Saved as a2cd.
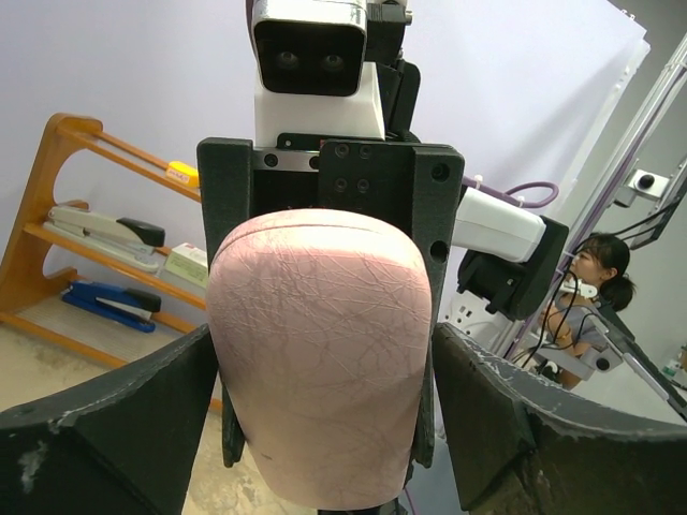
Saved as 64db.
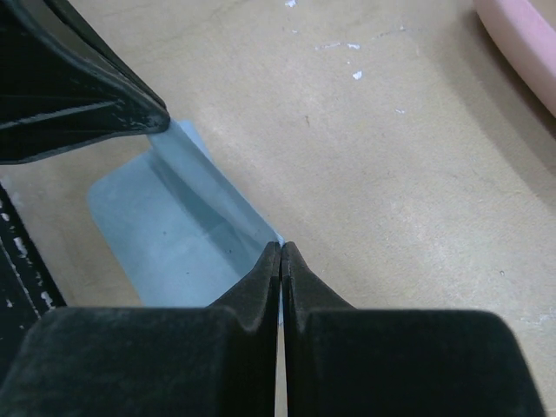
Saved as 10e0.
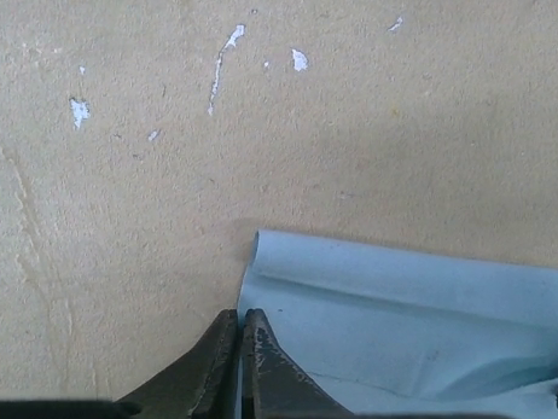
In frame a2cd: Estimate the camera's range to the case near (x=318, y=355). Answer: 11.1 cm.
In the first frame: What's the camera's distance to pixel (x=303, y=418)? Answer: 12.3 cm.
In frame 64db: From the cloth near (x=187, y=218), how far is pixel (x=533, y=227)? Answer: 21.2 cm.
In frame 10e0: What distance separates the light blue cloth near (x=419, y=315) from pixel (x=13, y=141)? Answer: 14.1 cm.
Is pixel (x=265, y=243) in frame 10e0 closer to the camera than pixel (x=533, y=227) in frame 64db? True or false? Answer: True.
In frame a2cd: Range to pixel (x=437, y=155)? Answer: 16.8 cm.
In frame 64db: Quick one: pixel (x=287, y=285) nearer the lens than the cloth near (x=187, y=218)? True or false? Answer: True.
